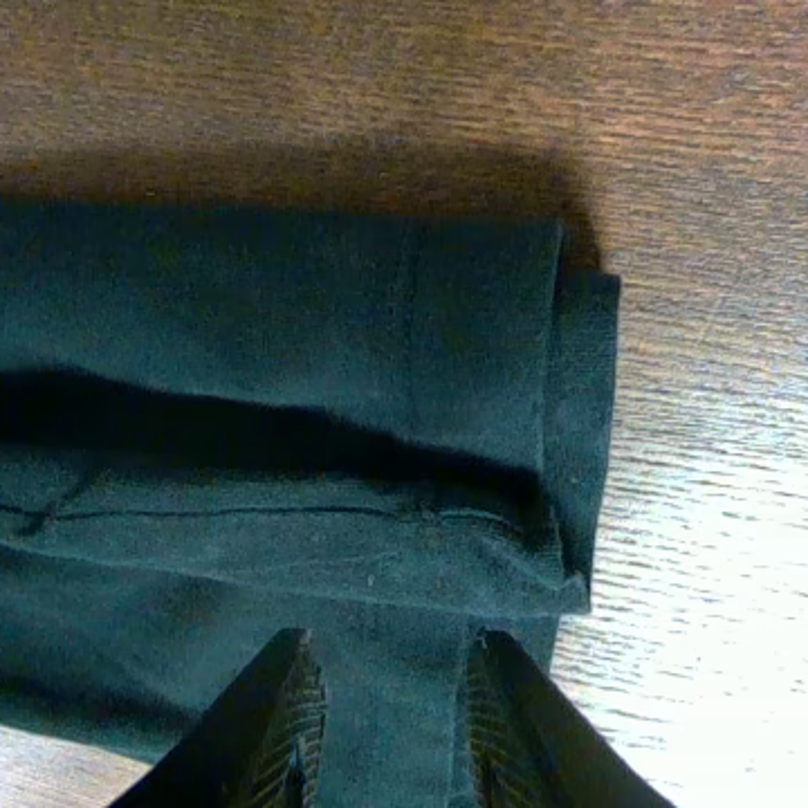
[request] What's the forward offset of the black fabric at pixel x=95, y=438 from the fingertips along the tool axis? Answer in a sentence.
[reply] Depth-wise, along the approach, the black fabric at pixel x=95, y=438 lies in front of the fingers by 2.4 in.
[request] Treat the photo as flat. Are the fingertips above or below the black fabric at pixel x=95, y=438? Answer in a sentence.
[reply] The fingertips appear below the black fabric at pixel x=95, y=438 in the photo.
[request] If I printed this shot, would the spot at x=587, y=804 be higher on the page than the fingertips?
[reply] No.
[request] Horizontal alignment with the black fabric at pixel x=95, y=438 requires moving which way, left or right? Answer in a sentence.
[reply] The black fabric at pixel x=95, y=438 is positioned to the gripper's left.
